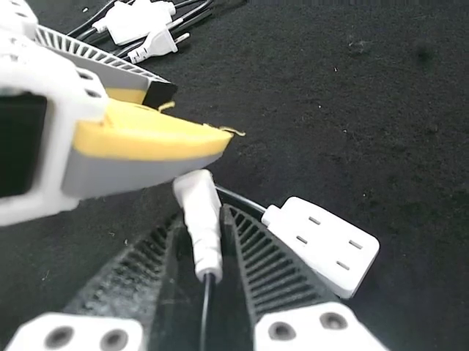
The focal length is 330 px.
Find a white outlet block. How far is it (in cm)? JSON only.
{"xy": [322, 245], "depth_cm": 16.0}
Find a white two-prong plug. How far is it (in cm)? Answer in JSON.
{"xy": [198, 208], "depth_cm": 11.9}
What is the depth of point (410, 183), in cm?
19.4
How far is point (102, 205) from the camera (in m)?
0.203
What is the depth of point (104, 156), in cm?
8.8
